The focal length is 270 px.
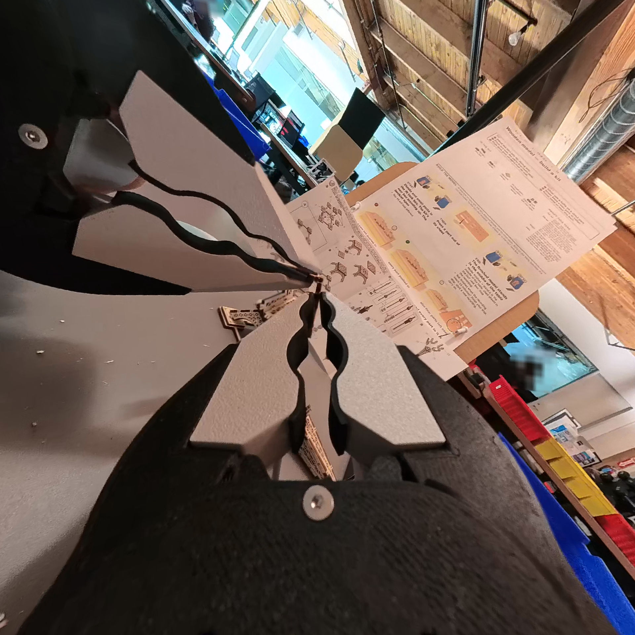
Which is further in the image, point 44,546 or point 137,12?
point 44,546

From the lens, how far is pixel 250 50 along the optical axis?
4.782 meters

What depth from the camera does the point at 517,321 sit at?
408 mm

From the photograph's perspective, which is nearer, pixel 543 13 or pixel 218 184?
pixel 218 184

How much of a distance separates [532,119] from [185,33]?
145.57 inches

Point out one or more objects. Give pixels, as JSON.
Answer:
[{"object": "thin wooden strip", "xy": [315, 309]}]

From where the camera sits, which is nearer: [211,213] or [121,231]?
[121,231]

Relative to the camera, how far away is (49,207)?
8.7 centimetres

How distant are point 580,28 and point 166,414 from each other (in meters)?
1.120

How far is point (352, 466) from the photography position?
262 mm

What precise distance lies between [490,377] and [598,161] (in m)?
2.247

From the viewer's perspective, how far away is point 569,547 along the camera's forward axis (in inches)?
17.17

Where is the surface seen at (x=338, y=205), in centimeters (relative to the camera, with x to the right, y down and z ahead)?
(3.3, -17.3, 41.2)

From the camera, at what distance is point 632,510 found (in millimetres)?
1563

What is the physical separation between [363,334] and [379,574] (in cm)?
6.7

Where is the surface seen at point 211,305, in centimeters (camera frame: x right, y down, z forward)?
(-10.9, -1.2, 27.3)

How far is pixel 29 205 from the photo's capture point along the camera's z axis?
8.2cm

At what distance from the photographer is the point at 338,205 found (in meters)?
0.411
